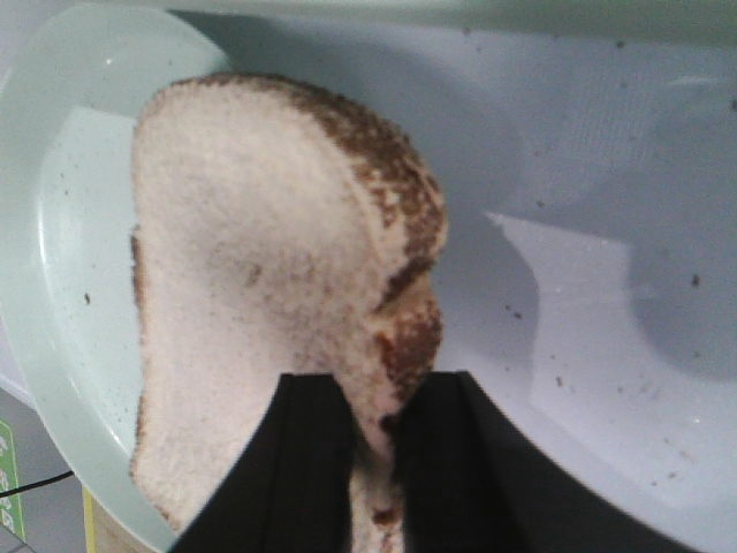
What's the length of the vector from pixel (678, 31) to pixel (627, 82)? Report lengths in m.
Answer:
0.012 m
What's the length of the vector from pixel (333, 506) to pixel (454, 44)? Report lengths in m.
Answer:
0.105 m
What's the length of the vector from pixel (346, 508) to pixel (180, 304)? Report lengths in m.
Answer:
0.084 m
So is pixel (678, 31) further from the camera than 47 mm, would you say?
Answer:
Yes.
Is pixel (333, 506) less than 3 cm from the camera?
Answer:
No.
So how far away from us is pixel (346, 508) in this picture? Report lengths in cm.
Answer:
It's 8.5 cm away.
